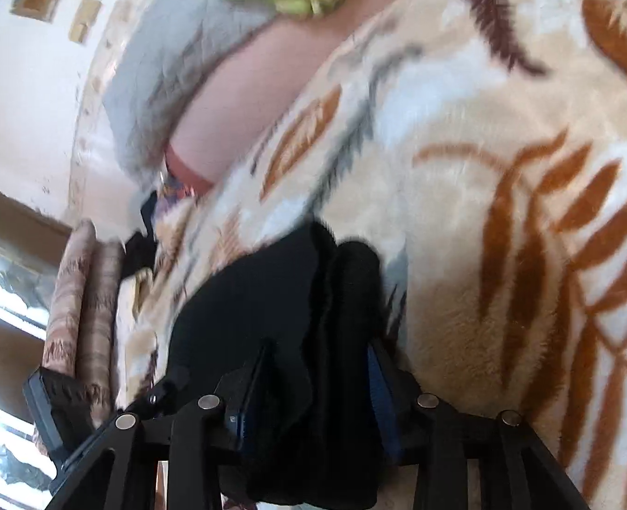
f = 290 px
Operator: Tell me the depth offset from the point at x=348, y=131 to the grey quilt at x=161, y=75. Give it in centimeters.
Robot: Approximately 20.6cm
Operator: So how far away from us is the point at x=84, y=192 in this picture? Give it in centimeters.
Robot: Approximately 103.1cm
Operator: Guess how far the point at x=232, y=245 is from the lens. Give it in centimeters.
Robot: Approximately 33.9cm
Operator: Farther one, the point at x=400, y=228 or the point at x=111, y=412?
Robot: The point at x=111, y=412
